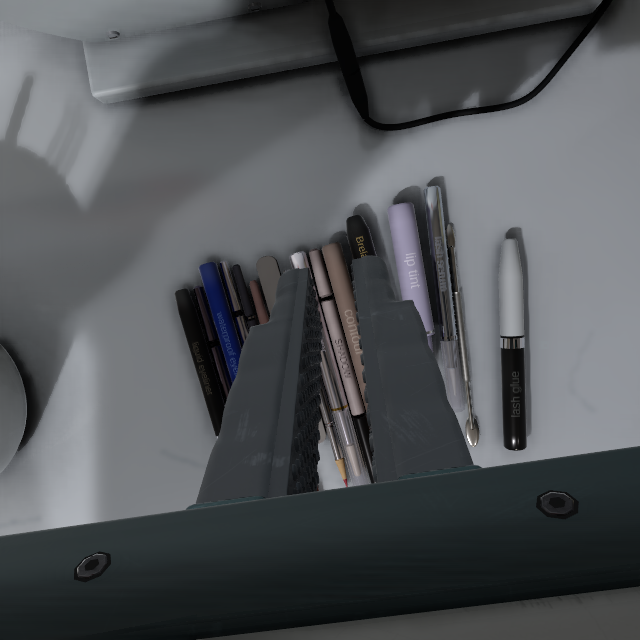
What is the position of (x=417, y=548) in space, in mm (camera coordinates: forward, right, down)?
(67, 11, 26)

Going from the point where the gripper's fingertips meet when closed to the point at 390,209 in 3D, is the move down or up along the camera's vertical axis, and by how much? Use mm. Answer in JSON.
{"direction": "up", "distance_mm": 50}

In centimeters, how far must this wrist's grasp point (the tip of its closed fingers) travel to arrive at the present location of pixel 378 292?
4.2

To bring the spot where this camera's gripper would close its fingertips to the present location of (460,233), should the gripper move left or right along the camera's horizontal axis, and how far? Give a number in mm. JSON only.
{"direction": "right", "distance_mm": 71}

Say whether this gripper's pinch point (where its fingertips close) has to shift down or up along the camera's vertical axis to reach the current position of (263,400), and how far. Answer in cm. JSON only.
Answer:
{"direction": "down", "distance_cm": 2.7}

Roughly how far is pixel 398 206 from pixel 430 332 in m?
0.069

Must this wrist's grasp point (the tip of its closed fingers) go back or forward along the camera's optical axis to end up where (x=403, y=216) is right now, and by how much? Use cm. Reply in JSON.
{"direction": "forward", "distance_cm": 9.7}

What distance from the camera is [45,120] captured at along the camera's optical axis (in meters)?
0.332

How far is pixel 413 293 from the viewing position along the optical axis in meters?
0.308

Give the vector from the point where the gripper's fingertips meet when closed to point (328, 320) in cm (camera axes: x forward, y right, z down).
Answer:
(11.2, -0.1, 1.0)

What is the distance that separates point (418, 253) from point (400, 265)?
1.1 cm

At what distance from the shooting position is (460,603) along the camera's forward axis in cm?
6.1

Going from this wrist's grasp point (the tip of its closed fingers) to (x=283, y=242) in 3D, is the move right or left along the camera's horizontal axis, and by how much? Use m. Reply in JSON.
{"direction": "left", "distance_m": 0.026}

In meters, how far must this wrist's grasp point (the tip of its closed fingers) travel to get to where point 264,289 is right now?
0.123

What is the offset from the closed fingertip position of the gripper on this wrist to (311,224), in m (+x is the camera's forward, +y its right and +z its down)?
(0.116, -0.011, -0.044)

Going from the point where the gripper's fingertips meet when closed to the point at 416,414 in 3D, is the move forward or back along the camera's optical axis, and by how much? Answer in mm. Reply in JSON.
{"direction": "back", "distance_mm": 99}

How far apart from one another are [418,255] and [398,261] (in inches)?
0.43

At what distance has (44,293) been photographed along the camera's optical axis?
0.340 meters

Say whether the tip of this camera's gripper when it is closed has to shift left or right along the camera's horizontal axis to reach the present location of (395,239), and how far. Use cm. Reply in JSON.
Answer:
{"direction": "right", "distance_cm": 3.5}

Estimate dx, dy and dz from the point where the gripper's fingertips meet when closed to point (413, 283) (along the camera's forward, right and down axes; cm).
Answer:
(10.0, 4.4, -1.0)
